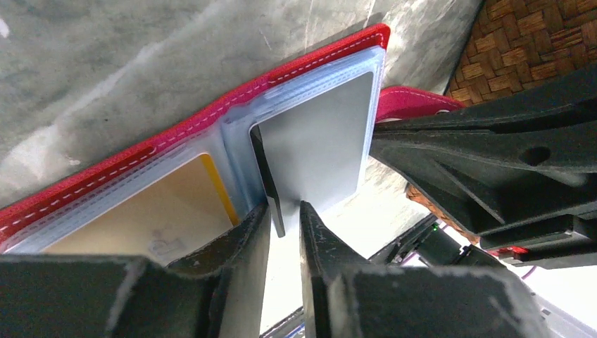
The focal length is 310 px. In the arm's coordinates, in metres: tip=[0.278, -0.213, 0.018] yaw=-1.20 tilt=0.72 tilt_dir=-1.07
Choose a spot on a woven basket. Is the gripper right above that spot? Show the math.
Woven basket: pixel (531, 44)
Spot straight below the gripper: (285, 206)
Error right in the image ≈ 0.142 m
Error up in the image ≈ 0.053 m
Image right, in the arm's axes = (cos(yaw), sin(yaw)) = (cos(-1.20), sin(-1.20)) = (0.362, -0.932)
Image up, in the arm's axes = (-sin(yaw), cos(yaw)) = (0.932, 0.362)
Move = error right * image right + error up * image up = 0.142 * (0.362, -0.932) + 0.053 * (0.932, 0.362) = (0.101, -0.113) m
Goal = tip + move = (0.278, -0.213) + (0.101, -0.113) = (0.379, -0.326) m
Length of the move = sqrt(0.101^2 + (-0.113)^2) = 0.152 m
Lined up (within 0.02 m)? 0.152 >= 0.02, so no
